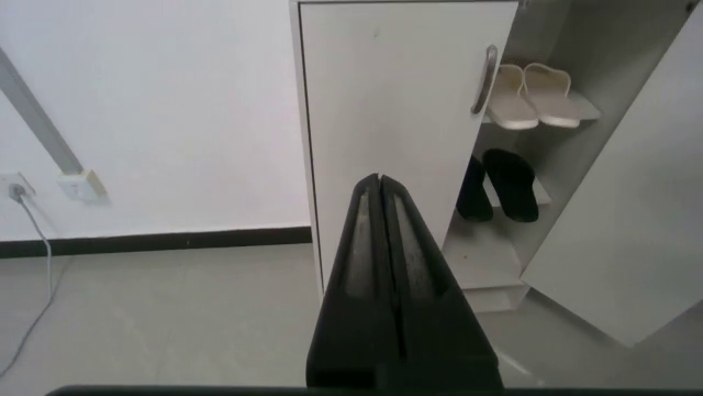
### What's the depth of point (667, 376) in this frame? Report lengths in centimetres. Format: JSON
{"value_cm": 81.7}

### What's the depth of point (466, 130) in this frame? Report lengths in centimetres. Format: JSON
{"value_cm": 48.8}

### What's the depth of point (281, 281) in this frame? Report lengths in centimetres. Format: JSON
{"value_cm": 94.6}

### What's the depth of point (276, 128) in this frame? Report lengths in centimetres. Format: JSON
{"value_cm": 76.1}

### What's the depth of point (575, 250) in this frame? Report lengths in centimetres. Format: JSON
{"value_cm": 67.4}

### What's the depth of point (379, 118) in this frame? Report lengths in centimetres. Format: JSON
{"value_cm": 45.6}

